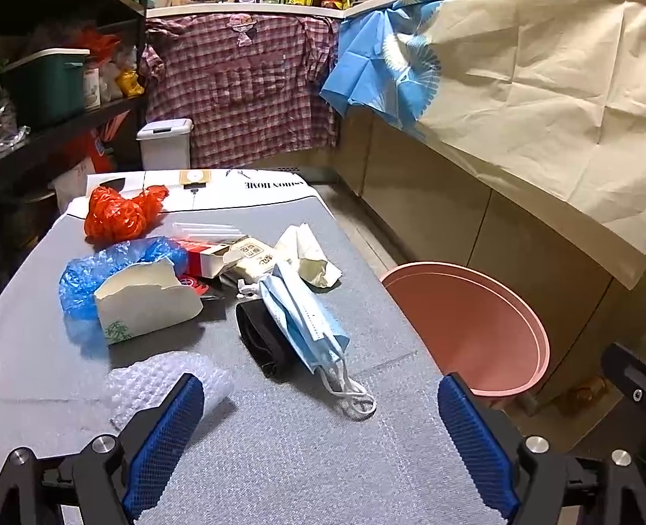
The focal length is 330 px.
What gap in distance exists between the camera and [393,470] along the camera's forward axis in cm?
18.7

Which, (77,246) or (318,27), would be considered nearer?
(77,246)

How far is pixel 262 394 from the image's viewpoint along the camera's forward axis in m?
0.234

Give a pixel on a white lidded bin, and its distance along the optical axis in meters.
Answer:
(165, 144), 1.027 meters

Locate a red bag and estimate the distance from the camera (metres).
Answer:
(122, 212), 0.374 metres

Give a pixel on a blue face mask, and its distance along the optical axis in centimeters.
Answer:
[306, 312], 23.3 centimeters

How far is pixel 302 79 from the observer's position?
4.027 ft

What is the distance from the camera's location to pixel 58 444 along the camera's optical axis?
158 millimetres

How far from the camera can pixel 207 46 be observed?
41.60 inches

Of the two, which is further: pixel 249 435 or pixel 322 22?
pixel 322 22

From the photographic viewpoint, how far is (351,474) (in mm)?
184

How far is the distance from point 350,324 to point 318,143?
1.215 m

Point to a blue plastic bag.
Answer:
(116, 269)

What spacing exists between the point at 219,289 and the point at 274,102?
118.4cm

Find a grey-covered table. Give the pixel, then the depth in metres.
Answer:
[268,475], 0.178 metres

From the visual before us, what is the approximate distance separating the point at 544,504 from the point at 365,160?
1.174 m

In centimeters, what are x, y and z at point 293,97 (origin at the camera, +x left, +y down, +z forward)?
(12.3, -68.9, 127.0)

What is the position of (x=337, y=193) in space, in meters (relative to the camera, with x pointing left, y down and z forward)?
(-0.064, -0.318, 1.504)

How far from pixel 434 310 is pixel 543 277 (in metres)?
0.202

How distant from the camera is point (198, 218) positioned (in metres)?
0.477

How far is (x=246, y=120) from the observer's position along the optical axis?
4.179 feet

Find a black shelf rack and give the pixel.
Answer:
[51, 143]

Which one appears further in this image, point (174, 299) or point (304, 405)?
point (174, 299)
